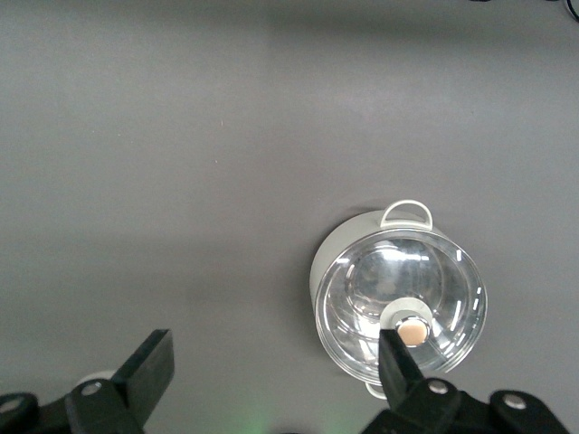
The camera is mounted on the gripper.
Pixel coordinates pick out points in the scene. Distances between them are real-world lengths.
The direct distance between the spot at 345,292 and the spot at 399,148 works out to 25 cm.
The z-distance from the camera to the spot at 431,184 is 58 cm.
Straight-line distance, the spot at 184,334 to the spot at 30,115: 46 cm.
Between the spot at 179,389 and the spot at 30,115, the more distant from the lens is the spot at 179,389.
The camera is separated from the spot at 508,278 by 62 cm.
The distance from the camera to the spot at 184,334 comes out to 65 cm.
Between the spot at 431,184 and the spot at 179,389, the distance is 60 cm.
